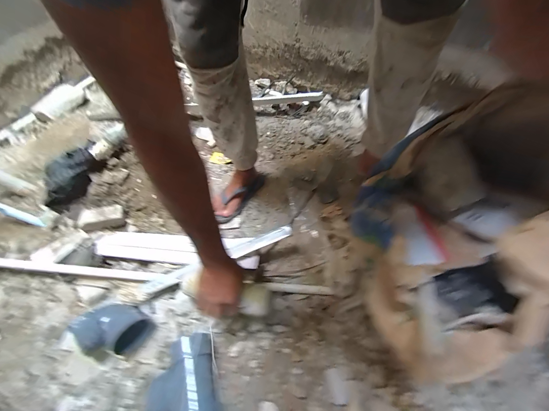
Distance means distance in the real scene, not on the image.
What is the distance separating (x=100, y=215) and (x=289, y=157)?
2.339 feet

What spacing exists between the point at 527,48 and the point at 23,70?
74.10 inches

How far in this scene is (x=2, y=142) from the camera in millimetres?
1254

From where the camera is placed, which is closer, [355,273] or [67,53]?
[355,273]

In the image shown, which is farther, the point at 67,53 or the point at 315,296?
the point at 67,53

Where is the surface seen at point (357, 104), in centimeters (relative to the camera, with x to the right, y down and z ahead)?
(35.2, -43.0, 99.7)

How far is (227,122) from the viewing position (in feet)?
1.995

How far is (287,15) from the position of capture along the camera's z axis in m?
0.900

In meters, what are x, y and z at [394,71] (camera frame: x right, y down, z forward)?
(0.262, -0.292, 0.512)

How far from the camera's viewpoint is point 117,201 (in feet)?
2.886

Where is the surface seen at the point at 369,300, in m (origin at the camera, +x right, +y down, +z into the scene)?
(0.142, 0.141, 0.348)

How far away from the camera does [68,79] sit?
4.429ft

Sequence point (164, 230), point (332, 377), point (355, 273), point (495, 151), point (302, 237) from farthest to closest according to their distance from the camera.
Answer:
point (164, 230) > point (302, 237) > point (355, 273) > point (332, 377) > point (495, 151)

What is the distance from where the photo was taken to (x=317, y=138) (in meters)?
0.965

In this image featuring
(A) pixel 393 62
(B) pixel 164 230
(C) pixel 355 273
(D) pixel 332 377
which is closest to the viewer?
(A) pixel 393 62

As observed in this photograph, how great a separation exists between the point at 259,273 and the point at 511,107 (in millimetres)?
596

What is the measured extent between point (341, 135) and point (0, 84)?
166.0 centimetres

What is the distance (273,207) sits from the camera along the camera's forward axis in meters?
0.778

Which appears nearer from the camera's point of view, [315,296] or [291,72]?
[315,296]

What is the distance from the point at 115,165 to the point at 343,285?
0.975 meters

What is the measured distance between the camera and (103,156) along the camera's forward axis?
929 millimetres

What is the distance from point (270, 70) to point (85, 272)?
112.6cm

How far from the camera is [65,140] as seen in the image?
3.701 ft
